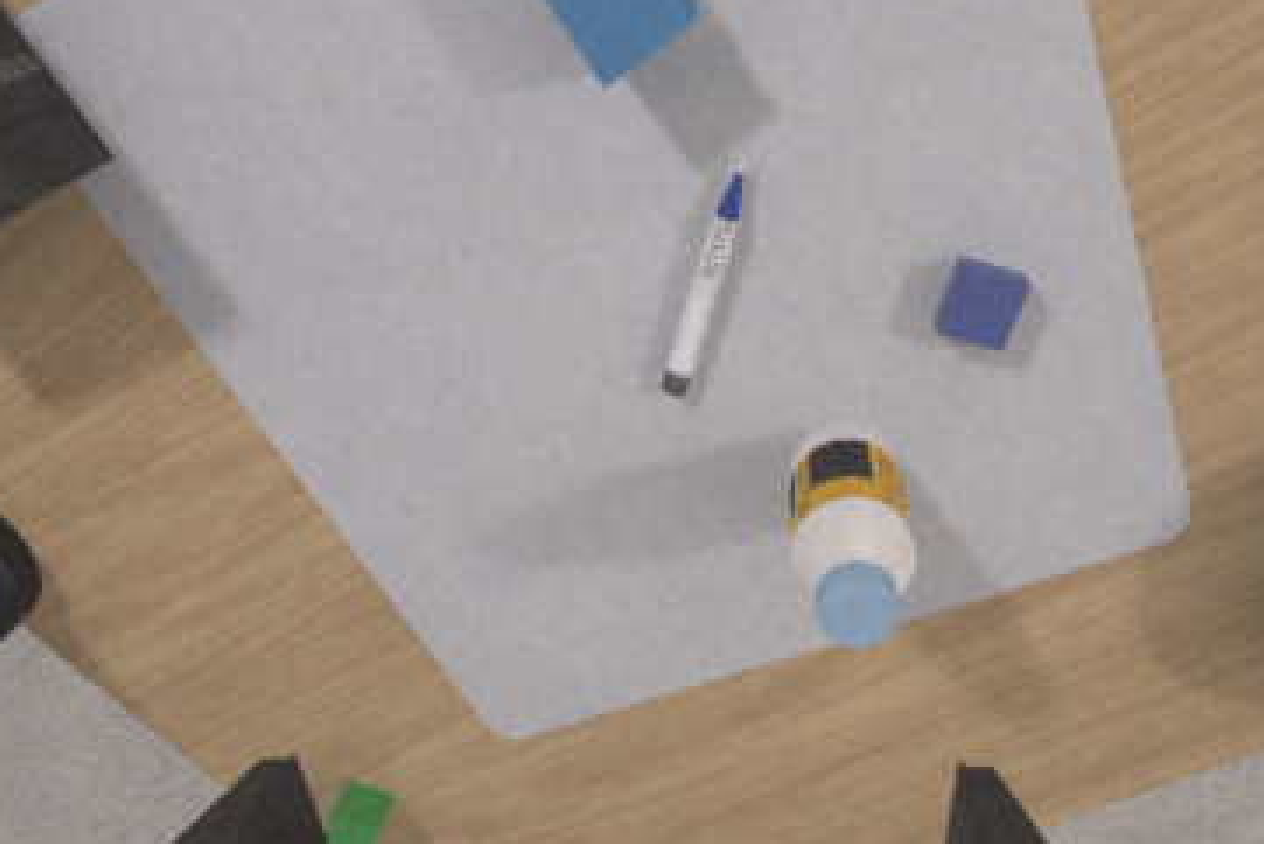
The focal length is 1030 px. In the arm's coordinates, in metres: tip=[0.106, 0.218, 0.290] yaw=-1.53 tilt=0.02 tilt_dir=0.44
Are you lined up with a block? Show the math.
Block: pixel (982, 302)
Going straight down, the gripper lands at: (737, 127)
Offset right in the image: about 0.095 m
Offset up in the image: about -0.061 m
Image right, in the arm's axes = (cos(yaw), sin(yaw)) = (cos(-1.53), sin(-1.53)) = (0.041, -0.999)
Image up, in the arm's axes = (-sin(yaw), cos(yaw)) = (0.999, 0.041)
Move = offset right * image right + offset up * image up = 0.095 * (0.041, -0.999) + (-0.061) * (0.999, 0.041) = (-0.057, -0.097) m
Target = tip + move = (0.106, 0.218) + (-0.057, -0.097) = (0.049, 0.121) m
Length of the move = sqrt((-0.057)^2 + (-0.097)^2) = 0.113 m
Lined up (within 0.02 m)? 0.113 >= 0.02, so no
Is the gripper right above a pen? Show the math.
Pen: pixel (705, 285)
Going straight down, the gripper lands at: (737, 127)
Offset right in the image: about -0.012 m
Offset up in the image: about -0.056 m
Image right, in the arm's axes = (cos(yaw), sin(yaw)) = (cos(-1.53), sin(-1.53)) = (0.041, -0.999)
Image up, in the arm's axes = (-sin(yaw), cos(yaw)) = (0.999, 0.041)
Move = offset right * image right + offset up * image up = -0.012 * (0.041, -0.999) + (-0.056) * (0.999, 0.041) = (-0.056, 0.010) m
Target = tip + move = (0.106, 0.218) + (-0.056, 0.010) = (0.050, 0.228) m
Length of the move = sqrt((-0.056)^2 + 0.010^2) = 0.057 m
Lined up (within 0.02 m)? 0.057 >= 0.02, so no
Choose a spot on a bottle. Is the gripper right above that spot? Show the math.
Bottle: pixel (849, 534)
Going straight down, the gripper lands at: (737, 127)
Offset right in the image: about 0.043 m
Offset up in the image: about -0.124 m
Image right, in the arm's axes = (cos(yaw), sin(yaw)) = (cos(-1.53), sin(-1.53)) = (0.041, -0.999)
Image up, in the arm's axes = (-sin(yaw), cos(yaw)) = (0.999, 0.041)
Move = offset right * image right + offset up * image up = 0.043 * (0.041, -0.999) + (-0.124) * (0.999, 0.041) = (-0.122, -0.048) m
Target = tip + move = (0.106, 0.218) + (-0.122, -0.048) = (-0.016, 0.170) m
Length of the move = sqrt((-0.122)^2 + (-0.048)^2) = 0.131 m
Lined up (within 0.02 m)? 0.131 >= 0.02, so no
